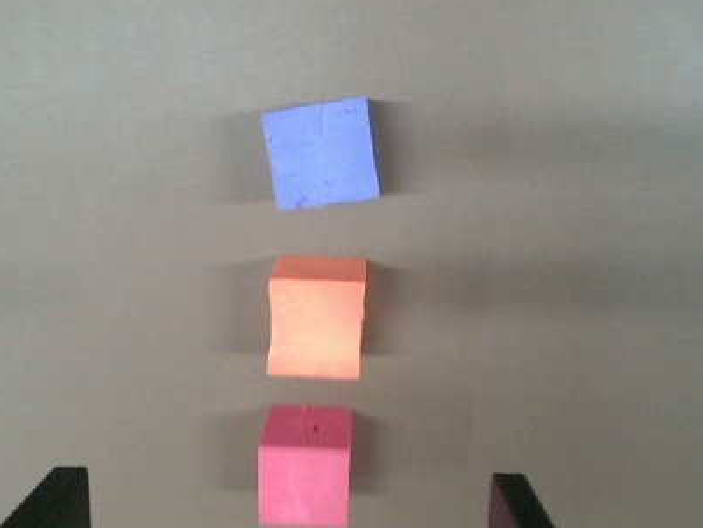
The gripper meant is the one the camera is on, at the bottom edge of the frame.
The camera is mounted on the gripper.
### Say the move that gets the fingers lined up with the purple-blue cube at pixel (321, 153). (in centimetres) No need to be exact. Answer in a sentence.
Lining the jaws up with the purple-blue cube at pixel (321, 153) requires a translation of 0 centimetres to the right and 10 centimetres up.

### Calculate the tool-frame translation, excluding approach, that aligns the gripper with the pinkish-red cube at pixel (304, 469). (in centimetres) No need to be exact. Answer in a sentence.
The sideways and vertical offset from the gripper's axis to the pinkish-red cube at pixel (304, 469) is 1 centimetre to the left and 10 centimetres down.

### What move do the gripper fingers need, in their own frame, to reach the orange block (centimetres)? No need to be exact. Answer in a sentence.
In gripper coordinates, the offset from the fingertips to the orange block is 0 centimetres to the right, 0 centimetres up and 26 centimetres forward.

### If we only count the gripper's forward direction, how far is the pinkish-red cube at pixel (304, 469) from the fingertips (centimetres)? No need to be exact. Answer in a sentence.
The along-axis distance from the fingertips to the pinkish-red cube at pixel (304, 469) works out to 27 centimetres.

